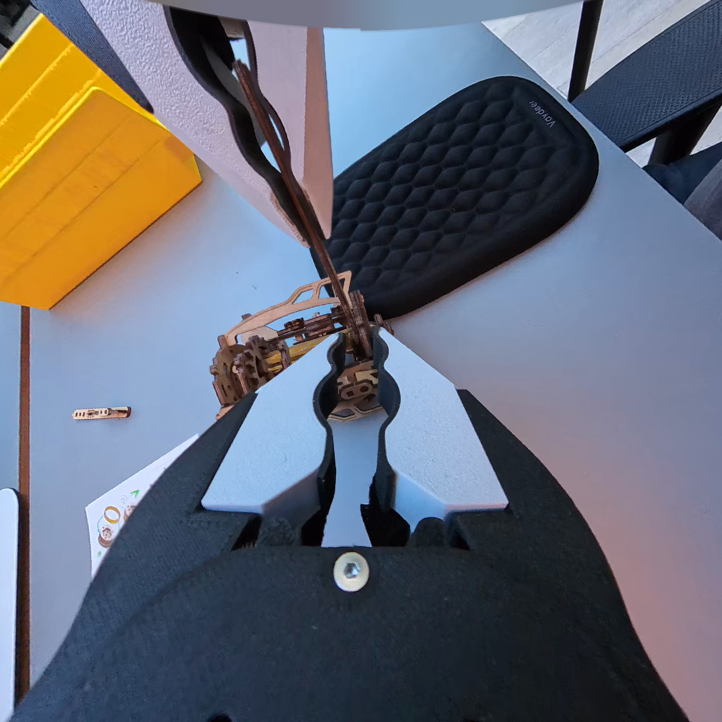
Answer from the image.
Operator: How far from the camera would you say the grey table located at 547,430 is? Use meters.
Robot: ~0.164 m
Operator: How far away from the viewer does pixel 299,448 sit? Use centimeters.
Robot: ~7.6 cm
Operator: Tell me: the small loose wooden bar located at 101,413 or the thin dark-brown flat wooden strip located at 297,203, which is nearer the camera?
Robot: the thin dark-brown flat wooden strip
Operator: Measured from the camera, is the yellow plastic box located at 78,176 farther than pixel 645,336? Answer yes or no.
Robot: yes
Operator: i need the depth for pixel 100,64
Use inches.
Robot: ~3.7 in
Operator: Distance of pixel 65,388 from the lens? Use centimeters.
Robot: ~33.1 cm
